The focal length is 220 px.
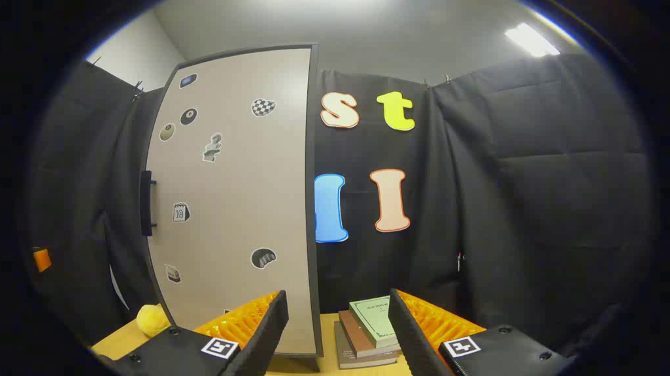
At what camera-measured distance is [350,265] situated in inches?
25.58

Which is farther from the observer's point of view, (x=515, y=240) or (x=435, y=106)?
(x=435, y=106)

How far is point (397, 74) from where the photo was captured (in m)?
0.694

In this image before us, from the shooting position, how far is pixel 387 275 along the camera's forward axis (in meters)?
0.654

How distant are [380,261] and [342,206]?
25.1 cm

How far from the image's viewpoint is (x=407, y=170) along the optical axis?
683 mm

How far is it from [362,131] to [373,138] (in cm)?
4.5

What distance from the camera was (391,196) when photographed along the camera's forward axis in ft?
2.210

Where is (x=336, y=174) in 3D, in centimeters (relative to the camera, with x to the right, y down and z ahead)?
(0.4, -4.9, 67.0)

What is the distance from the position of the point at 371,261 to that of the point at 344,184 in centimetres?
30.7

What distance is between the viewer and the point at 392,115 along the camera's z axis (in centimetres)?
68.8

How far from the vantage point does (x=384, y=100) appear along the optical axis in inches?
27.19

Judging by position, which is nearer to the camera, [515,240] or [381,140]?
[515,240]

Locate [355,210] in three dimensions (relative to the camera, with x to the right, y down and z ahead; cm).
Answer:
(6.7, 8.2, 66.5)

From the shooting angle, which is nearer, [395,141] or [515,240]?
[515,240]

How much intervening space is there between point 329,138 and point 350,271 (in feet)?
1.682

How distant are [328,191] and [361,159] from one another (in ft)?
0.526

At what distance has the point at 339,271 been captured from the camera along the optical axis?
2.115ft

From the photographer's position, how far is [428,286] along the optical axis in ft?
1.656

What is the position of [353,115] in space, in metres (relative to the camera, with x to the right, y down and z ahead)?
(0.062, -0.288, 0.684)

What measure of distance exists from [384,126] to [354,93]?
0.577 ft
